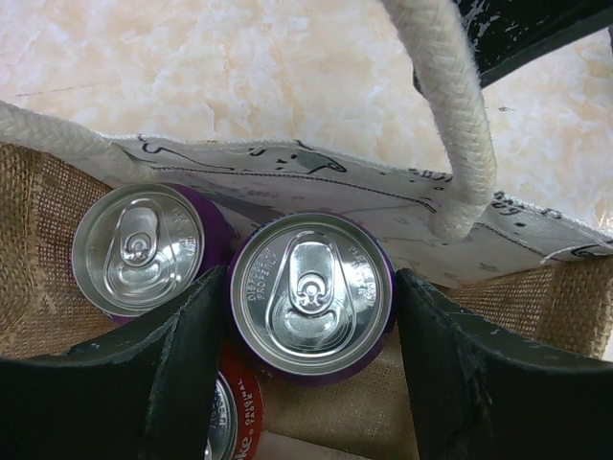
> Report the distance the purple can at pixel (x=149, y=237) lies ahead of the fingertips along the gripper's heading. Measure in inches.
0.4 inches
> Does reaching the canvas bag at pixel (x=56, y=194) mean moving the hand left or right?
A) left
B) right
A) left
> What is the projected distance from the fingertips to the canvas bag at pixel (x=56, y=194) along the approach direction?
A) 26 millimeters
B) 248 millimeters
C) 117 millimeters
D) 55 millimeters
A) 26 millimeters
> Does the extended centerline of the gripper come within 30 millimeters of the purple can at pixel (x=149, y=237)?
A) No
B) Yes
A) No
